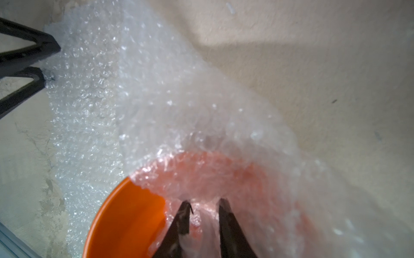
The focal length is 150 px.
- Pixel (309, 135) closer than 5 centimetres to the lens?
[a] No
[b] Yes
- [a] No
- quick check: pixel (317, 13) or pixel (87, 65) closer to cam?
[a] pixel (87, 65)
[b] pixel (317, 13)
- [b] pixel (317, 13)
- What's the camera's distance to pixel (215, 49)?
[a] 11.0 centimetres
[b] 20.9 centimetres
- [a] 11.0 centimetres
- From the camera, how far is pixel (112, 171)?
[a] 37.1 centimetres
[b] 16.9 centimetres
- [b] 16.9 centimetres
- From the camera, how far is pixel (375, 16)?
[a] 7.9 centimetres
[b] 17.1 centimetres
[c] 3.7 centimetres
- [a] 7.9 centimetres
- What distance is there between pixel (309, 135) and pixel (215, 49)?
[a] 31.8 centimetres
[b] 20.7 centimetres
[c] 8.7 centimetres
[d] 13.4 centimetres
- [c] 8.7 centimetres
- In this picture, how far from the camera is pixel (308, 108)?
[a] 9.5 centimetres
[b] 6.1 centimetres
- [a] 9.5 centimetres
